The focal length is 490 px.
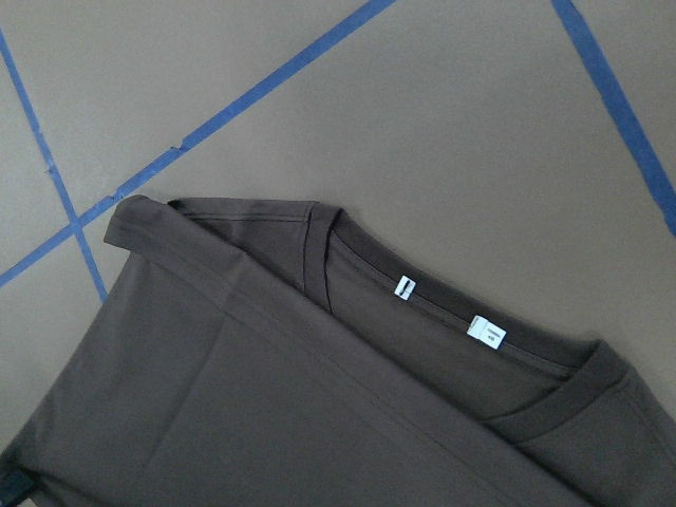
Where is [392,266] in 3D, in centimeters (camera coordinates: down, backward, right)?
(0.9, -30.5, 3.3)

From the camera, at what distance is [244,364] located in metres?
0.350

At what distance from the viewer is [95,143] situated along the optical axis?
400 millimetres

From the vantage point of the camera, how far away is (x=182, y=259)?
1.206 ft

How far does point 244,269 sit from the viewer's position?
346mm

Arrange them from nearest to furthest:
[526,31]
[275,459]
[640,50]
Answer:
1. [640,50]
2. [526,31]
3. [275,459]

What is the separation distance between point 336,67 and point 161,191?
0.543ft

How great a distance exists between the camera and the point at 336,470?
1.070 feet

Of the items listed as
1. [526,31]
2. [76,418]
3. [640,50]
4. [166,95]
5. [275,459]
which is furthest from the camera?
[76,418]

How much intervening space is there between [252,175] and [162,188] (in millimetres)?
82

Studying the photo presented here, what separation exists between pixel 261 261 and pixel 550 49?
0.718ft

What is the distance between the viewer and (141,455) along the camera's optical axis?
388mm

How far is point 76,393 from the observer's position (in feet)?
1.363

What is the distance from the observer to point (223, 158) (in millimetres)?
350

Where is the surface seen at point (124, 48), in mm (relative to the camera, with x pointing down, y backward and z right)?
(-159, -380, -168)

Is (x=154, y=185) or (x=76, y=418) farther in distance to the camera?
(x=76, y=418)

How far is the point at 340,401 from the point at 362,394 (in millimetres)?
17

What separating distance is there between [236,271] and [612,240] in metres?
0.237

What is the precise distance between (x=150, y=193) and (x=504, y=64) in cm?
26.8

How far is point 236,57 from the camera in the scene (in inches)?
13.39

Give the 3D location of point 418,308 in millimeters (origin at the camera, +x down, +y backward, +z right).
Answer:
(35, -300, 49)

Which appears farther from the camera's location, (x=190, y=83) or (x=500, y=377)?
(x=190, y=83)

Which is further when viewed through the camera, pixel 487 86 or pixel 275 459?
pixel 275 459
